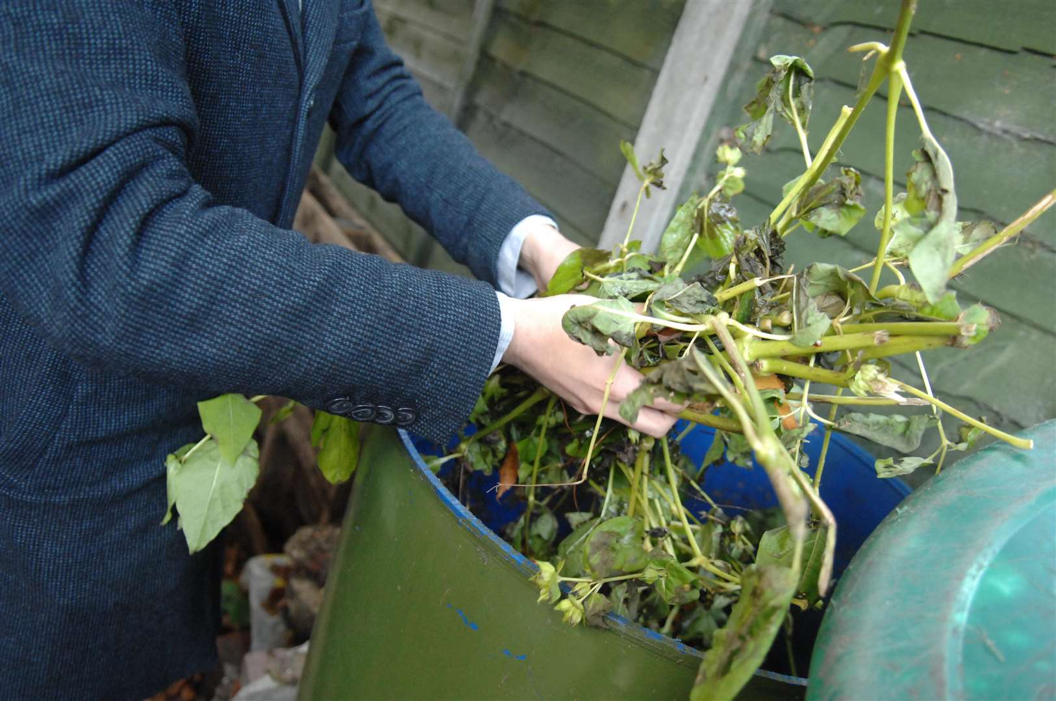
Q1. Test: the green plant stem at (888, 178) width greater than 2 cm?
(A) Yes (B) No
A1. B

